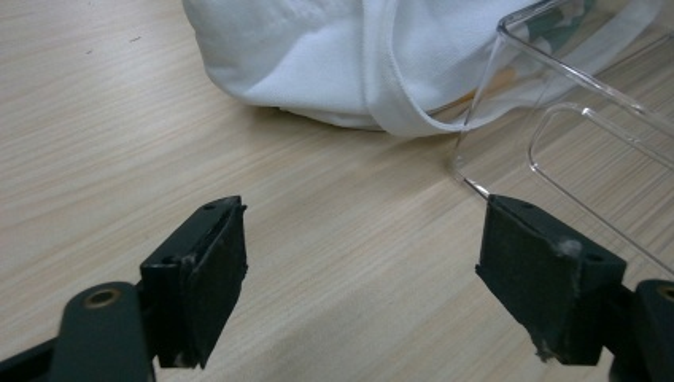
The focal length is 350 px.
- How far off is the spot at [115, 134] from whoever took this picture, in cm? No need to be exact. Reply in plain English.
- Estimated at 21 centimeters.
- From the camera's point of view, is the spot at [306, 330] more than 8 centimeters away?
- yes
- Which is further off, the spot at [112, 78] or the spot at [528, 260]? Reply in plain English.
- The spot at [112, 78] sits farther back.
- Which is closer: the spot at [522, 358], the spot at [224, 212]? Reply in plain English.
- The spot at [224, 212] sits closer.
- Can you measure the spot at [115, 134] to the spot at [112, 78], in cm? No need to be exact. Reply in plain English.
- Around 6 centimeters.
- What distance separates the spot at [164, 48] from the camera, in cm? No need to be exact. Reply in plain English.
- Approximately 26 centimeters.
